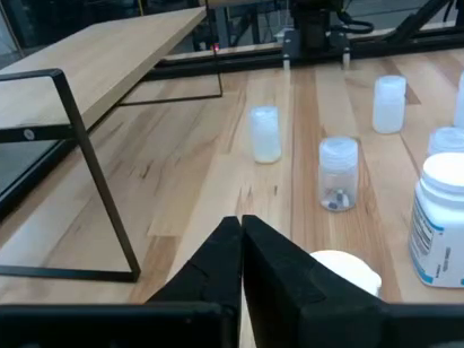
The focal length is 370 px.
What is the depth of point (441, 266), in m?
0.243
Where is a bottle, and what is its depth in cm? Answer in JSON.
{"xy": [453, 211], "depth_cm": 22.4}
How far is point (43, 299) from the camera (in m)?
0.312
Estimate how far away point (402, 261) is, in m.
0.280
